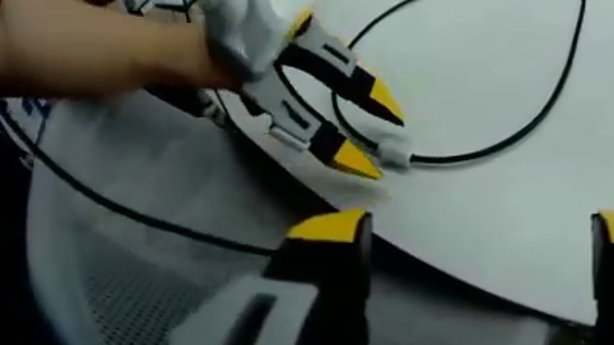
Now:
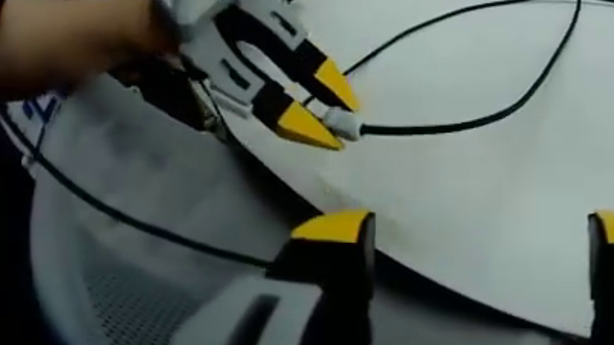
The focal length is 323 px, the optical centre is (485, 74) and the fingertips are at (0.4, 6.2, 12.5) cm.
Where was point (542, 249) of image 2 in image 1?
[546, 239]
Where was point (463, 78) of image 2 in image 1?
[463, 53]
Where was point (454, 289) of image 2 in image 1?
[457, 276]
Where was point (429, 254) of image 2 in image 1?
[434, 243]
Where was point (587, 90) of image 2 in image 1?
[591, 70]
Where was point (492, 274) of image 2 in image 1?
[496, 264]
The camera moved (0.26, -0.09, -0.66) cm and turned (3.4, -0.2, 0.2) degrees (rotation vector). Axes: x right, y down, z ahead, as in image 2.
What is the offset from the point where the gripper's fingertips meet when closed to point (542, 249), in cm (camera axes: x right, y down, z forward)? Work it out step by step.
Match in image 1: (546, 239)
Lens distortion: too large to triangulate
Depth ≈ 21.9 cm
Right of the camera ≈ 4.4 cm
Down from the camera ≈ 13.5 cm
From the fingertips = (right, down, depth) - fingertips = (4.4, 13.5, 21.9) - (0.4, 6.2, 12.5) = (4.0, 7.3, 9.4) cm
If I closed now, would that point be between the fingertips? no
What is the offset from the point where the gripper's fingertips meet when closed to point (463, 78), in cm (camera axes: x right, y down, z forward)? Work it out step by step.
Match in image 1: (463, 53)
Lens distortion: small
With the camera's turn undone = (463, 53) rotated by (-3.4, 0.2, -0.2) degrees = (464, 72)
Parallax in y = 72 - 78 = -6 px, too small to triangulate
Depth ≈ 38.2 cm
Right of the camera = (x - centre x) × depth / focal length = (463 - 485) × 38.2 / 323 = -2.6 cm
Down from the camera = (y - centre y) × depth / focal length = (78 - 74) × 38.2 / 323 = 0.5 cm
From the fingertips = (right, down, depth) - fingertips = (-2.6, 0.5, 38.2) - (0.4, 6.2, 12.5) = (-3.0, -5.7, 25.7) cm
If I closed now, would that point be between the fingertips? no
